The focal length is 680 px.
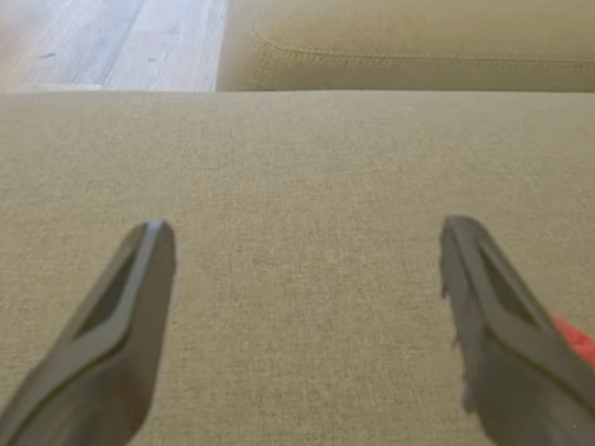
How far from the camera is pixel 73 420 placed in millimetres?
76

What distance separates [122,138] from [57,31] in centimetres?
127.8

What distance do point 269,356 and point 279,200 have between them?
4.07 inches

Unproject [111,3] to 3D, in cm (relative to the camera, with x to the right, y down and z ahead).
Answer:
(-48.2, -56.5, 168.6)

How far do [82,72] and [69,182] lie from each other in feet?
3.519

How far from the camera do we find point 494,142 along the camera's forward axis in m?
0.401

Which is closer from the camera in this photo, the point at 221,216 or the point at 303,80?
the point at 221,216

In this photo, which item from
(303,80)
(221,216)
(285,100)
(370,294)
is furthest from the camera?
(303,80)

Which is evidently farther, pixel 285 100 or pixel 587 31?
pixel 587 31

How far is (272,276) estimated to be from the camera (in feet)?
0.981

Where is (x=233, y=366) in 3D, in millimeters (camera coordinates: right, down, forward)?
(-24, 53, 261)

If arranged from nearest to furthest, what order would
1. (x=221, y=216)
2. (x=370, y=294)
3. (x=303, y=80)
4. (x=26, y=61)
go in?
1. (x=370, y=294)
2. (x=221, y=216)
3. (x=303, y=80)
4. (x=26, y=61)

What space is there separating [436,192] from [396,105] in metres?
0.116

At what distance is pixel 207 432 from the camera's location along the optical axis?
0.786 ft

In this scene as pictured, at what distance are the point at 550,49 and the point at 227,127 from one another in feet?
1.383

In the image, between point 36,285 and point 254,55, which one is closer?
point 36,285

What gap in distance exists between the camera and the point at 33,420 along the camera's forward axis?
7.5 centimetres

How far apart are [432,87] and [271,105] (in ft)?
0.892

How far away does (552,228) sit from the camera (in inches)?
12.96

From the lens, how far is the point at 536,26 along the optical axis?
2.258 ft

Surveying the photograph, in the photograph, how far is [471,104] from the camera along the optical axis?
45.2 centimetres

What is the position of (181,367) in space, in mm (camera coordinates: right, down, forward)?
(-43, 53, 259)

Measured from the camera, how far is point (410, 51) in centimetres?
66.8
